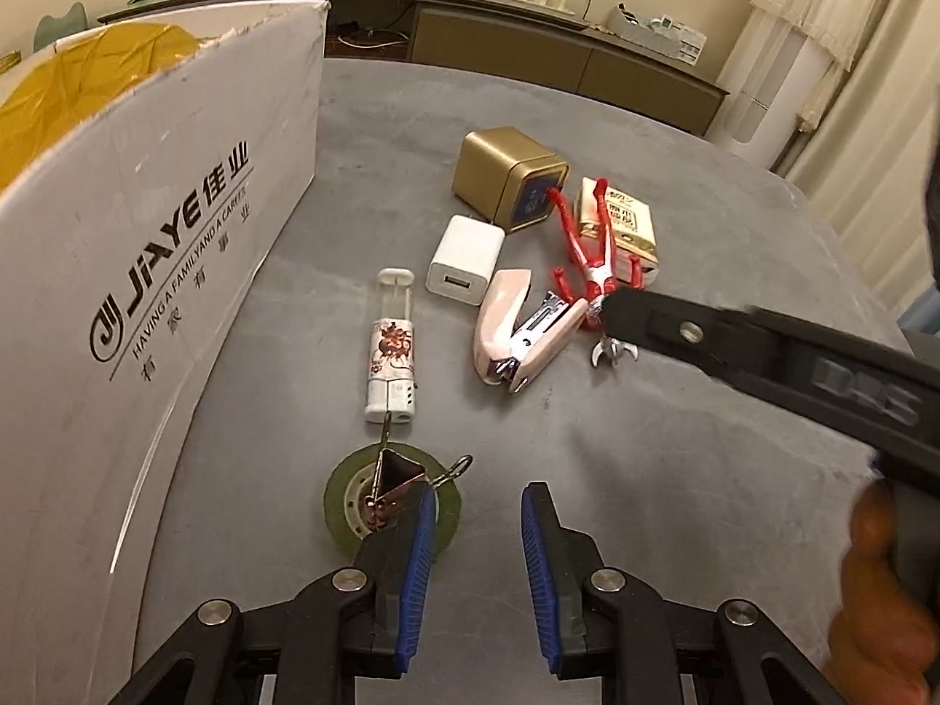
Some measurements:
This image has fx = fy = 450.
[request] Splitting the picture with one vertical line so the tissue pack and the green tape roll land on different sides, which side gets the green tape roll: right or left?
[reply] left
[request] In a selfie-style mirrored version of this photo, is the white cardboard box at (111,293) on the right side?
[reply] yes
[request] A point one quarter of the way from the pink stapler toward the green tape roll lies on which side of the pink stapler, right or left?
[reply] left
